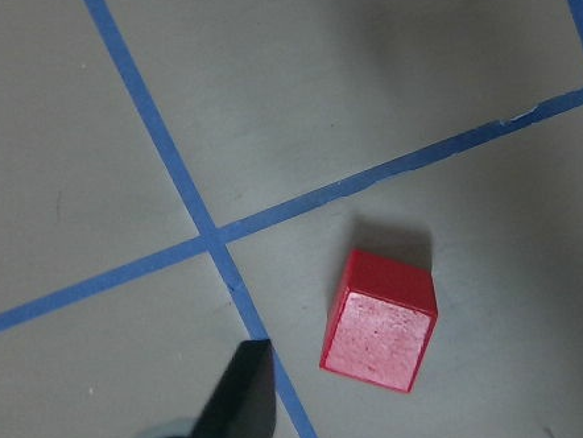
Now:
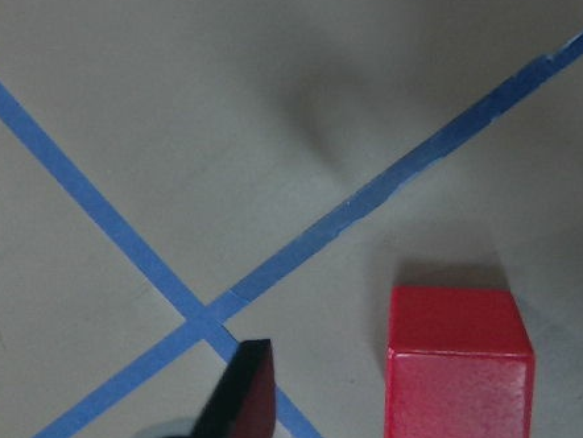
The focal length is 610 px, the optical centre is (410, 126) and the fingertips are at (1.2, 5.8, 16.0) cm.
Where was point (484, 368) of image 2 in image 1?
[404, 314]
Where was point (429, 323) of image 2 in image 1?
[374, 279]
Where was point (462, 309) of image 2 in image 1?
[397, 275]
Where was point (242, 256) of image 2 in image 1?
[253, 200]
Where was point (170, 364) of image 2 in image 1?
[178, 263]
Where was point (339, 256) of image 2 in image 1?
[321, 218]
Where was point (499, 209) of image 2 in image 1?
[439, 215]
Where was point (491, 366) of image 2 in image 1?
[408, 314]
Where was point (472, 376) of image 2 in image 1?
[394, 317]
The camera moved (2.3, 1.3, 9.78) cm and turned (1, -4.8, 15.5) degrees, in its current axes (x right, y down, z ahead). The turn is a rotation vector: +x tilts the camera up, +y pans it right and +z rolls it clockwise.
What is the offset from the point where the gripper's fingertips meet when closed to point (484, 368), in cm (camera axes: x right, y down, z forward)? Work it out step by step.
Same point in image 1: (404, 314)
Lens distortion: small
With the camera's turn undone = (404, 314) rotated by (-1, 4.8, -15.5) degrees = (507, 315)
Shift in y = 315 - 368 = -53 px
Pixels from centre = 315 - 126 = 189 px
Depth = (focal length * move down - pixels from centre * move ahead) / shift = (610 * 1.3 - 189 * 9.78) / (-53) = (793 - 1848.42) / (-53) = -1055.42 / (-53) = 19.9 cm
Right of the camera = (x - centre x) * depth / focal length = (484 - 410) * 19.9 / 610 = 2.4 cm
Down from the camera = (y - centre y) * depth / focal length = (368 - 126) * 19.9 / 610 = 7.9 cm
From the fingertips = (right, down, depth) - fingertips = (2.4, 7.9, 19.9) - (1.2, 5.8, 16.0) = (1.2, 2.1, 3.9) cm
Would the fingertips close on that exact spot? no
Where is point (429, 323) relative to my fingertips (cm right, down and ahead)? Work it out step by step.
Same point in image 1: (374, 279)
Lens distortion: small
With the camera's turn undone = (374, 279) rotated by (-1, 4.8, -15.5) degrees = (468, 288)
Shift in x = 468 - 429 = 39 px
Pixels from centre = 468 - 410 = 58 px
Depth = (focal length * move right - pixels from centre * move ahead) / shift = (610 * 2.3 - 58 * 9.78) / 39 = (1403 - 567.24) / 39 = 835.76 / 39 = 21.4 cm
Right of the camera = (x - centre x) * depth / focal length = (429 - 410) * 21.4 / 610 = 0.7 cm
Down from the camera = (y - centre y) * depth / focal length = (323 - 126) * 21.4 / 610 = 6.9 cm
From the fingertips = (right, down, depth) - fingertips = (0.7, 6.9, 21.4) - (1.2, 5.8, 16.0) = (-0.5, 1.1, 5.4) cm
Would the fingertips close on that exact spot? no
